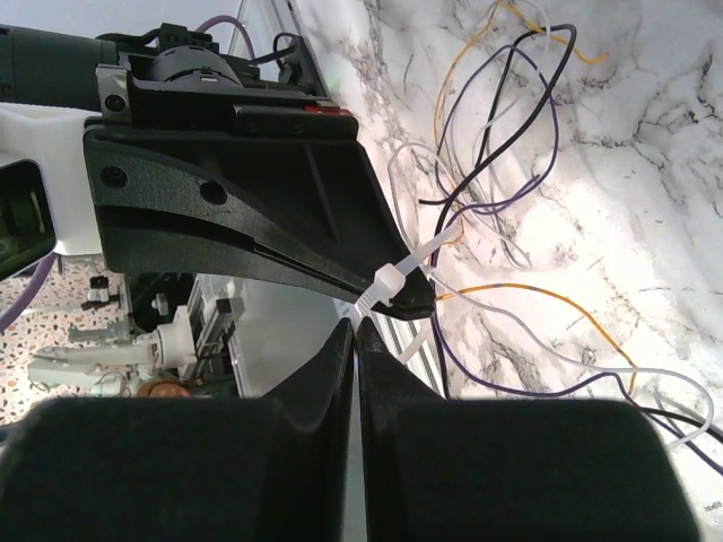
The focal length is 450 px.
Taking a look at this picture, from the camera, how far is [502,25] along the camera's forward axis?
0.931 feet

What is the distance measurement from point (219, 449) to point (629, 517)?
0.03 m

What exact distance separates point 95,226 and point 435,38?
0.28 metres

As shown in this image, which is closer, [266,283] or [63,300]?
[266,283]

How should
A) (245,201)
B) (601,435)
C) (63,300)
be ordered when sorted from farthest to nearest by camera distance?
(63,300) → (245,201) → (601,435)

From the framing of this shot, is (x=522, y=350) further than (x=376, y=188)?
Yes

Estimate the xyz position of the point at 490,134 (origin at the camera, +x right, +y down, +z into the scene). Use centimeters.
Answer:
(8.6, -9.4, 29.9)

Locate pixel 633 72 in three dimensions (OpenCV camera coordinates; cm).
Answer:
(13.5, -10.1, 22.1)

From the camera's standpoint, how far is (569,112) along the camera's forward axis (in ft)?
0.82

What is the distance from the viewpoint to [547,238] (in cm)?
26.9

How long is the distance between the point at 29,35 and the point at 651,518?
258 millimetres

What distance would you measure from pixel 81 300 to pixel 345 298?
151.99 inches

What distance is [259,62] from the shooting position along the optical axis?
0.47 meters

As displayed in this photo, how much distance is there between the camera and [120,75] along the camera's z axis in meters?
0.15

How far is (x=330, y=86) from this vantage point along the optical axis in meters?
0.48

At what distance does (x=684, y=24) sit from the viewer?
7.94 inches

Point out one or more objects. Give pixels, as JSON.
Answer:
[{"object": "wires", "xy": [499, 150]}]

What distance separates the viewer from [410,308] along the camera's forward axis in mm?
146
